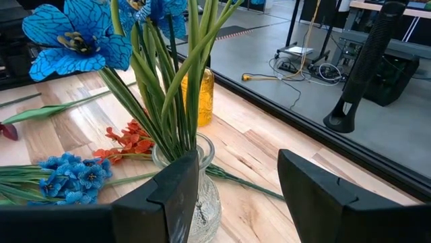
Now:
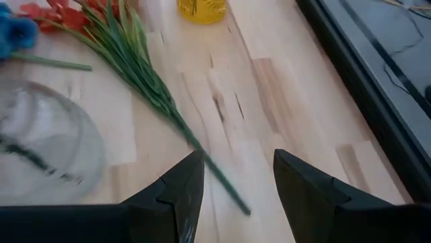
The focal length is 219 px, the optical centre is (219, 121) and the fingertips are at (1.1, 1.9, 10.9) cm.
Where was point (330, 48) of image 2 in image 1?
[274, 113]
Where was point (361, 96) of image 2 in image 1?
[304, 128]
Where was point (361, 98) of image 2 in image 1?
[305, 129]
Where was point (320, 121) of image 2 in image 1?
[296, 148]
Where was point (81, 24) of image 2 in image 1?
[148, 147]
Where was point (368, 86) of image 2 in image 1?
[303, 122]
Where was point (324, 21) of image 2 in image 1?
[261, 100]
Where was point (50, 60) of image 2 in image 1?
[129, 178]
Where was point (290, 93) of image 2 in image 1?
[273, 141]
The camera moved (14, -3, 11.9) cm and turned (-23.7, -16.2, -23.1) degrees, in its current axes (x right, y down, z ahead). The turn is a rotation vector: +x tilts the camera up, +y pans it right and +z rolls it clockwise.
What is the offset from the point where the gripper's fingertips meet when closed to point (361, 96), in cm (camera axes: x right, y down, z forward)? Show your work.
Match in image 1: (304, 128)
Lens distortion: small
Without the rotation = (304, 128) rotated by (23.7, 16.2, 23.1) degrees = (399, 85)
Shift in x = 399 - 361 = 38 px
Pixels from centre = 399 - 219 = 180 px
Depth = (focal length * move right - pixels from centre * move ahead) / shift = (219 * 14 - 180 * 11.9) / 38 = (3066 - 2142) / 38 = 924 / 38 = 24.3 cm
Right of the camera: about 16.0 cm
Down from the camera: about -2.9 cm
Offset = (right, down, depth) - fingertips = (16.0, -2.9, 24.3) - (1.1, 1.9, 10.9) = (14.9, -4.8, 13.4) cm
Between the fingers? no
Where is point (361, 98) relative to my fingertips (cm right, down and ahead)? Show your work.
Match in image 1: (305, 129)
Lens distortion: small
Without the rotation = (305, 129) rotated by (23.7, 16.2, 23.1) degrees = (400, 86)
Shift in x = 400 - 361 = 39 px
Pixels from centre = 400 - 219 = 181 px
Depth = (focal length * move right - pixels from centre * move ahead) / shift = (219 * 14 - 181 * 11.9) / 39 = (3066 - 2153.9) / 39 = 912.1 / 39 = 23.4 cm
Right of the camera: about 15.4 cm
Down from the camera: about -2.6 cm
Offset = (right, down, depth) - fingertips = (15.4, -2.6, 23.4) - (1.1, 1.9, 10.9) = (14.3, -4.5, 12.5) cm
Between the fingers? no
